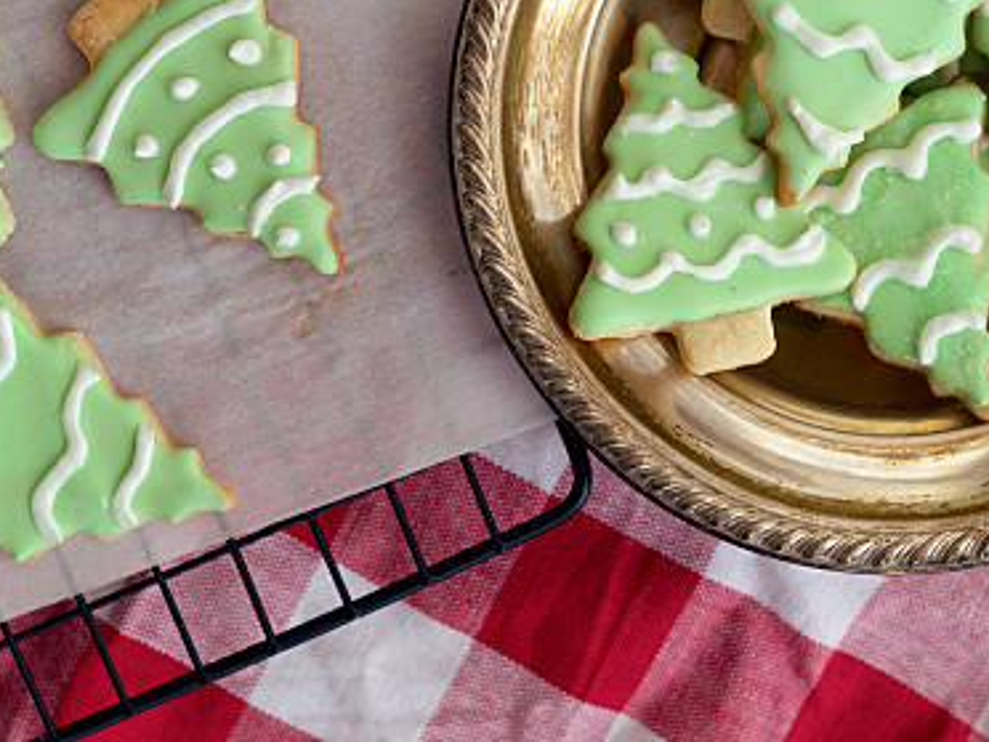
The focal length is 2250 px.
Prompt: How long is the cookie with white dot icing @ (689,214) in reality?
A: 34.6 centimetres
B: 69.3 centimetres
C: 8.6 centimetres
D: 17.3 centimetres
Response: C

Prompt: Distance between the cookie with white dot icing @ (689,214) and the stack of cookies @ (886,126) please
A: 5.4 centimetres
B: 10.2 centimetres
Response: A

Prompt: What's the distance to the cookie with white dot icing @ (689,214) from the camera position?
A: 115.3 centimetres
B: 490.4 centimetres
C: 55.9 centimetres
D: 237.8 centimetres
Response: C

